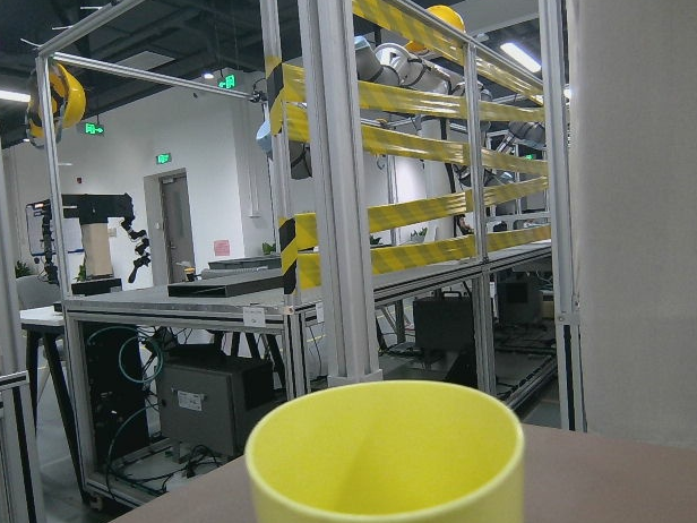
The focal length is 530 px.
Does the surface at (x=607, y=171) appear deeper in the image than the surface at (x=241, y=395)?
No.

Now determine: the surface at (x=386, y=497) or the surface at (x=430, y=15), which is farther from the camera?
The surface at (x=430, y=15).

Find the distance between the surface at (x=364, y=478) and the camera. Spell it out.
Seventeen centimetres.

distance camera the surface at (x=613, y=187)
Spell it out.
Eighty-three centimetres.

